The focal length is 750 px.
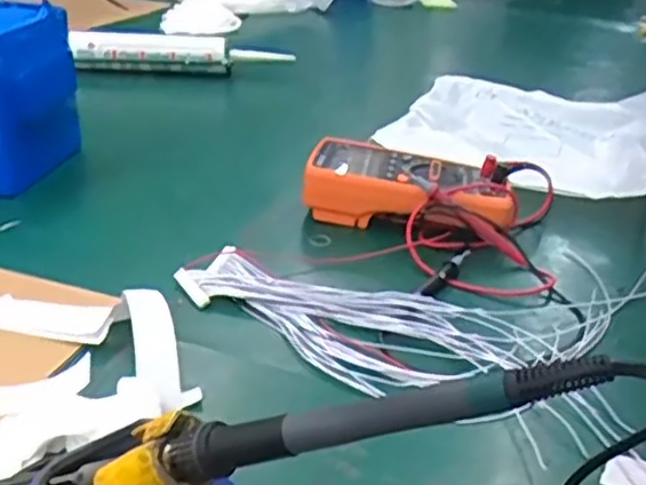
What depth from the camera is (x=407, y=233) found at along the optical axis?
2.026 feet

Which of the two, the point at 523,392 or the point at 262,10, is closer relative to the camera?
the point at 523,392

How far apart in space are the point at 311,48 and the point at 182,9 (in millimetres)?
239

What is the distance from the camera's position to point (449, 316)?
0.53 meters

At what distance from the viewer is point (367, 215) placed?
0.65 m

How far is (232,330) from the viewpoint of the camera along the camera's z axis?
52.3 cm

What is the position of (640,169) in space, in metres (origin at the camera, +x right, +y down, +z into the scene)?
(0.311, -0.071, 0.731)

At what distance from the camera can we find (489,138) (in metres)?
0.85

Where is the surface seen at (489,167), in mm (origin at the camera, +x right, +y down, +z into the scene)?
(148, -66, 667)

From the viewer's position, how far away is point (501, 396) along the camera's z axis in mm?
244

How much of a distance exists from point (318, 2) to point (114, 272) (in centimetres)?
82.5

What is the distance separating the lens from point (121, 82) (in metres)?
0.99

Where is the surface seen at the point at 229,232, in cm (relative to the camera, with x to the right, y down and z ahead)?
(-8.2, -0.8, 65.8)

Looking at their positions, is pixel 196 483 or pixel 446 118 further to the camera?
pixel 446 118

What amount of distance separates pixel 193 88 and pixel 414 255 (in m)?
0.52

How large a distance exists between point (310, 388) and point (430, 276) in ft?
0.54

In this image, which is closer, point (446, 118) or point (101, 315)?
point (101, 315)

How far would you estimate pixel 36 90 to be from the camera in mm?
690

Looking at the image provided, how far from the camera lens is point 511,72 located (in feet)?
4.02

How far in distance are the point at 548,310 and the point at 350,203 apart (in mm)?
192

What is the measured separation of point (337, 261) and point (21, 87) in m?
0.32

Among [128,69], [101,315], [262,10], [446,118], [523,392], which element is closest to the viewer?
[523,392]

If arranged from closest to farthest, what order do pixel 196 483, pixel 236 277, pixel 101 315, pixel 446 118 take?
pixel 196 483
pixel 101 315
pixel 236 277
pixel 446 118
